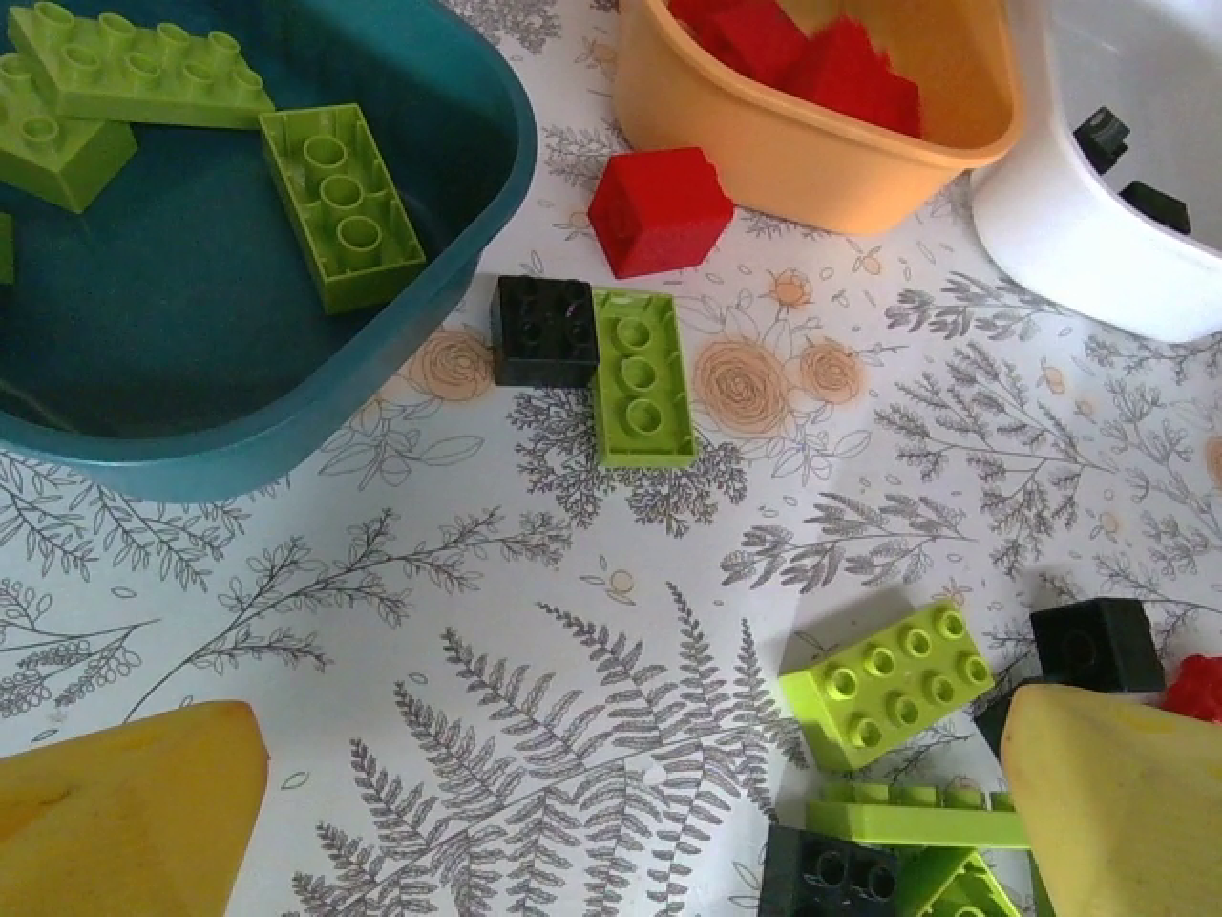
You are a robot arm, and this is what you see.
The orange tub seen at <795, 161> sits, compared with the white tub seen at <1142, 58>, to the left in the photo.
Taking the white tub seen at <1142, 58> as reference, the lime brick seen at <884, 688> appears on the left side in the photo.
the depth move for the orange tub seen at <795, 161> to reach the white tub seen at <1142, 58>, relative to the camera, is farther
Pushing the white tub seen at <1142, 58> to the lime brick seen at <884, 688> moves it, in depth from the camera, closer
In image terms, the vertical direction the white tub seen at <1142, 58> must move to reach the lime brick seen at <884, 688> is down.
The vertical direction in the picture that takes the lime brick seen at <884, 688> to the orange tub seen at <795, 161> is up.
